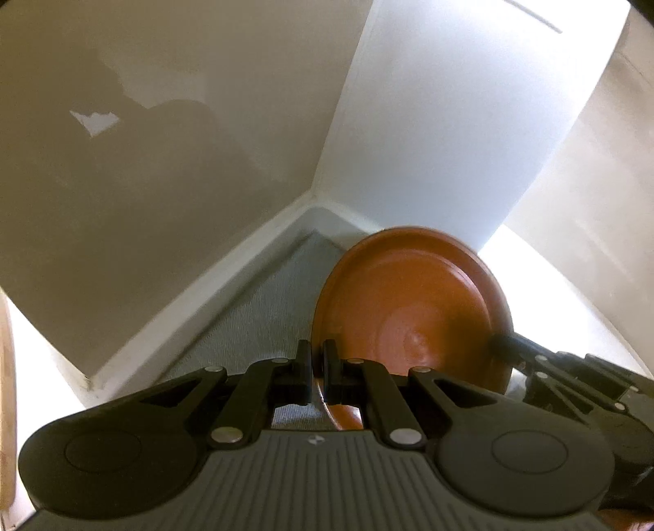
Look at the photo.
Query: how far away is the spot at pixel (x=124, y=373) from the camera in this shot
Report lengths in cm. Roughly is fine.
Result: 13
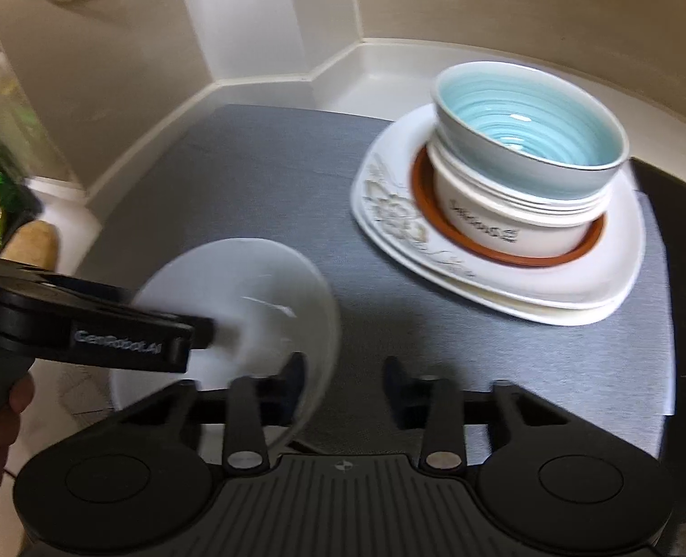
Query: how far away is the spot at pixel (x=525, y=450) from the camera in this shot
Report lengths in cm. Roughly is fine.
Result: 5
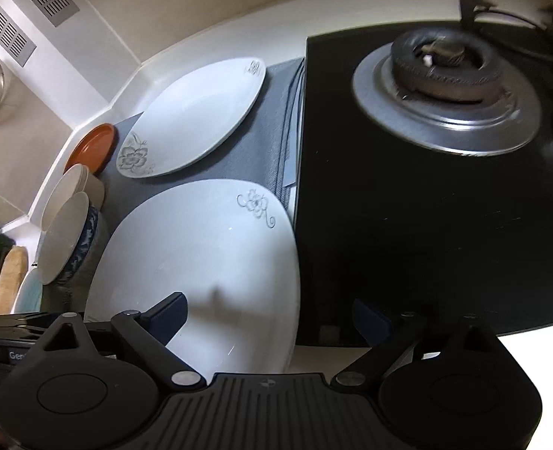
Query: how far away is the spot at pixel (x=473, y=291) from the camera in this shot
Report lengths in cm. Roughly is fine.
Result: 13
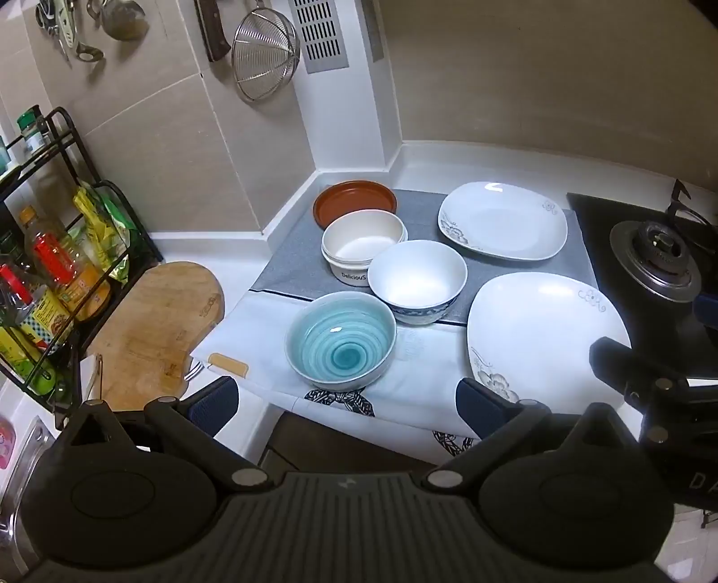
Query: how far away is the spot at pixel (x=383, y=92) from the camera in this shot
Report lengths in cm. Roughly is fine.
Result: 53
